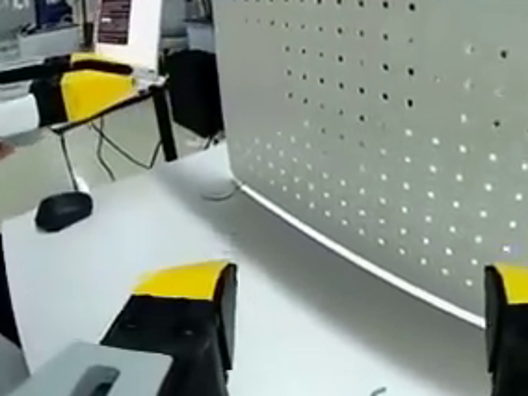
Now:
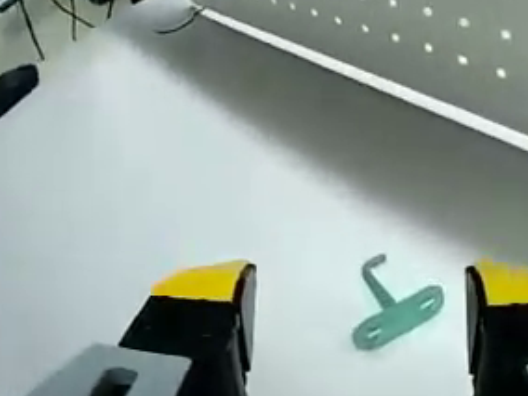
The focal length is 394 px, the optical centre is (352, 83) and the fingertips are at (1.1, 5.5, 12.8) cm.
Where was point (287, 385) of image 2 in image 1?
out of view
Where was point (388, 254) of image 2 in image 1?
[388, 387]
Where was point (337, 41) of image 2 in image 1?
[357, 236]
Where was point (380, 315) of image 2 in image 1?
out of view
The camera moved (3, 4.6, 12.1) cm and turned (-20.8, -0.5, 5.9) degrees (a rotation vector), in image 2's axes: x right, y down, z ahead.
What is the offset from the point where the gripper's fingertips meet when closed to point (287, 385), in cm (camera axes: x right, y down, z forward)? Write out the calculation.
Match in image 1: out of view, so can't triangulate
Estimated depth ≈ 13.5 cm
Right of the camera ≈ -2.9 cm
Down from the camera ≈ 13.4 cm
From the fingertips = (right, down, depth) − fingertips = (-2.9, 13.4, 13.5) − (1.1, 5.5, 12.8) = (-4.0, 7.9, 0.7) cm
Between the fingers? no
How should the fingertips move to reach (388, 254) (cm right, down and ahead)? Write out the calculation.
Match in image 1: (388, 387)
Lens distortion: too large to triangulate
Estimated depth ≈ 18.8 cm
Right of the camera ≈ 1.8 cm
Down from the camera ≈ 8.8 cm
From the fingertips = (right, down, depth) − fingertips = (1.8, 8.8, 18.8) − (1.1, 5.5, 12.8) = (0.7, 3.3, 6.0) cm
Between the fingers? no
